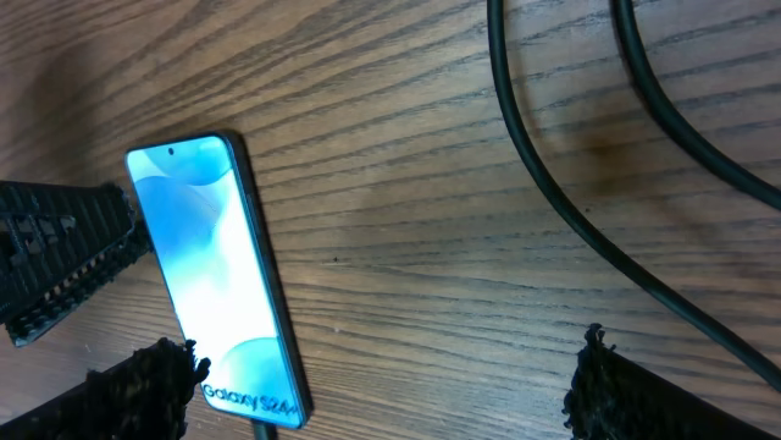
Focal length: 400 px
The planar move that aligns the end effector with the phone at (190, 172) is 9.2 cm left and 1.4 cm up.
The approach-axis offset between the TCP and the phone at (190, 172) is 10.3 cm.
